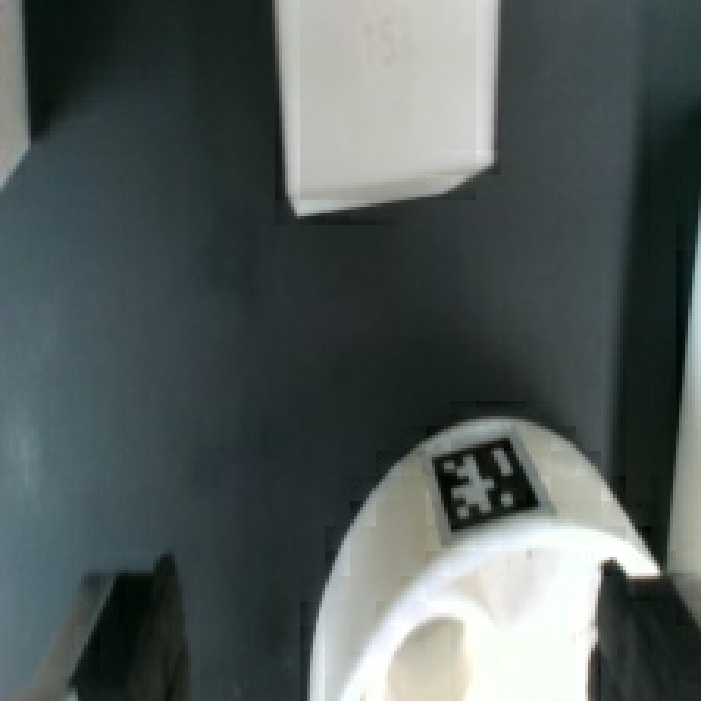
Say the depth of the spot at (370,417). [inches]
~5.1 inches
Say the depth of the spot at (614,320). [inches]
~5.2 inches
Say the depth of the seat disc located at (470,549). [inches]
~4.1 inches
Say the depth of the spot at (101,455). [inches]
~5.0 inches
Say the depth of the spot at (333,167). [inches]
~3.3 inches
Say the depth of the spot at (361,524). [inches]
~5.2 inches
